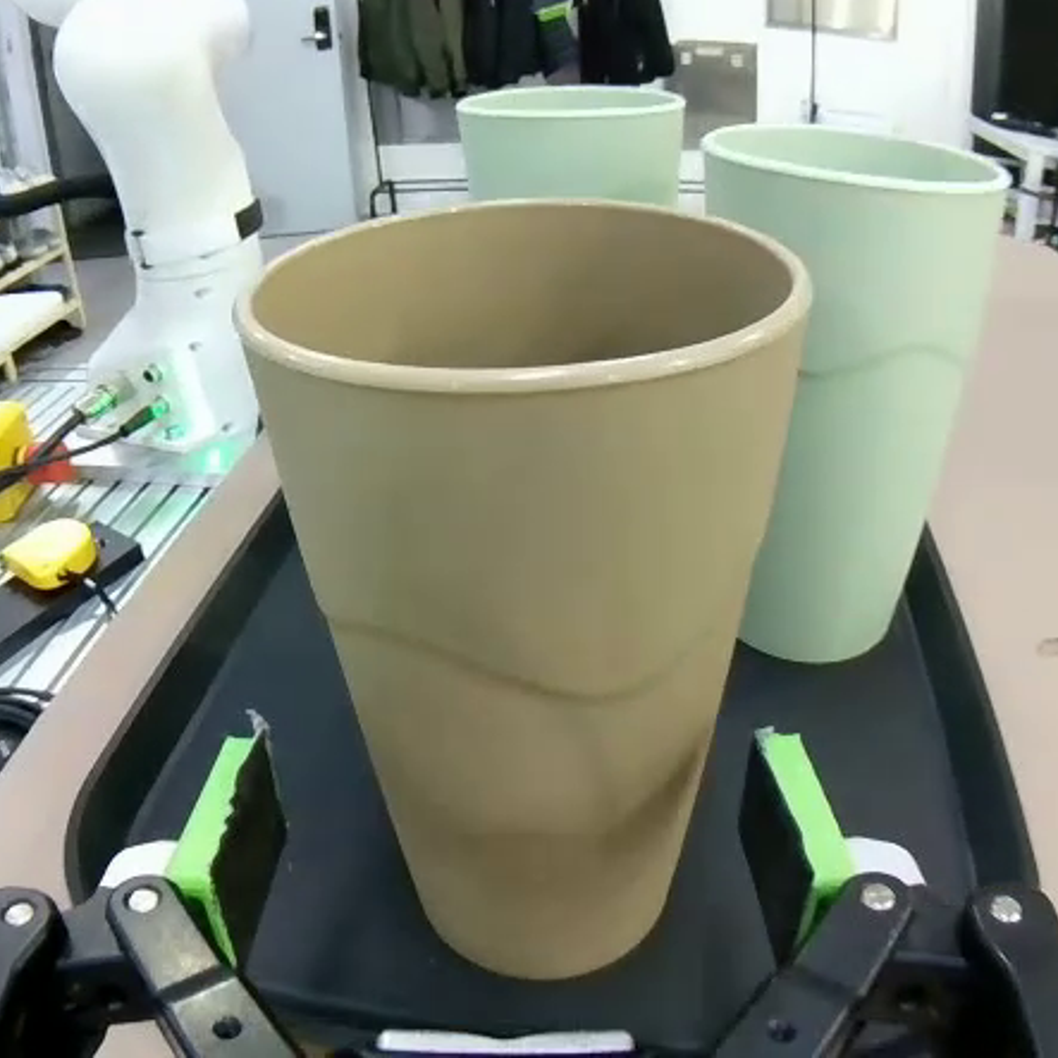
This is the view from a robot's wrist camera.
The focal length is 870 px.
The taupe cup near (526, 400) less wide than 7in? yep
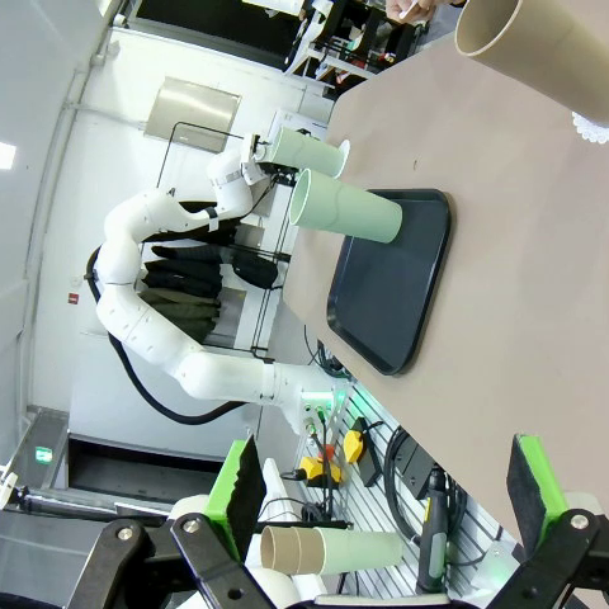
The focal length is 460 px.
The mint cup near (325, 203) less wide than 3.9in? yep
